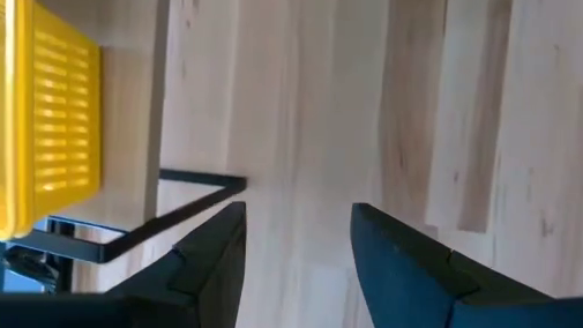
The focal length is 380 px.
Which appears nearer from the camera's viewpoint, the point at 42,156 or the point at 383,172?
the point at 42,156

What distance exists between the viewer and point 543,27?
11.00 inches

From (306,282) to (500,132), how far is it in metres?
0.20

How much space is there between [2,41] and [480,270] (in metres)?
0.27

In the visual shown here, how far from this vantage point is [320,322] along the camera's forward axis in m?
0.34

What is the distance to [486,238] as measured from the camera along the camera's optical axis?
0.974 feet

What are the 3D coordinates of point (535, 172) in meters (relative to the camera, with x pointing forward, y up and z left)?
(0.286, -0.006, -0.180)

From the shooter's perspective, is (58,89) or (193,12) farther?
(193,12)

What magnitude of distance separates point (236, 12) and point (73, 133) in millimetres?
210

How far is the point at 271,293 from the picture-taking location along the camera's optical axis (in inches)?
13.71

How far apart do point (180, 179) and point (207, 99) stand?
0.275ft

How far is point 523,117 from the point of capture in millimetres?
286

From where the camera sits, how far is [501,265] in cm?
29.5

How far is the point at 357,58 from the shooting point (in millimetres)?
318

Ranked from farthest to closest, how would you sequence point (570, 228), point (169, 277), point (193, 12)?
point (193, 12) > point (570, 228) > point (169, 277)

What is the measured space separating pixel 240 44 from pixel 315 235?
18.9 cm

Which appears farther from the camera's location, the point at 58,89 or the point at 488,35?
the point at 488,35

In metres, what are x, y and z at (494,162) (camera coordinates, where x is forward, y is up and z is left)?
(0.293, 0.001, -0.155)

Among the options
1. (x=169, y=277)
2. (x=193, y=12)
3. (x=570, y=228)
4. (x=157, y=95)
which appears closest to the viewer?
(x=169, y=277)

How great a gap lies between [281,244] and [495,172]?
18.6 centimetres

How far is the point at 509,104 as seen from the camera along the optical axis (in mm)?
288

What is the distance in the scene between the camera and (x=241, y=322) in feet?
1.18

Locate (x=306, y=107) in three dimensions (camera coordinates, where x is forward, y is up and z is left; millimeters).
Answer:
(332, 50, -13)
